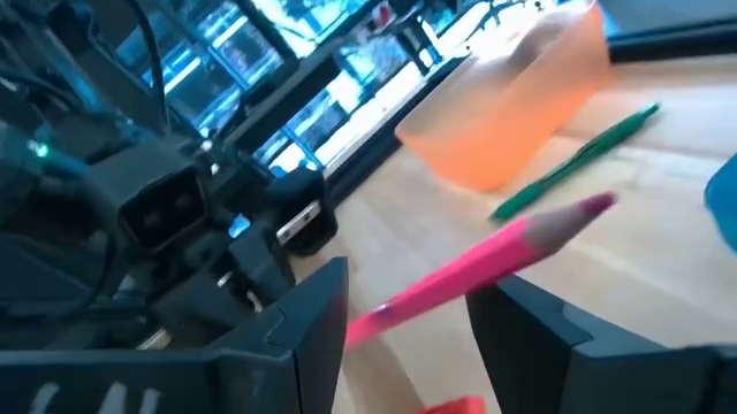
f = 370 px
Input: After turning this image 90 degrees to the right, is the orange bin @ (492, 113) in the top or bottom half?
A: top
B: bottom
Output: B
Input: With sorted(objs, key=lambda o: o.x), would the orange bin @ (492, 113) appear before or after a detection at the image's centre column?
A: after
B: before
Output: A
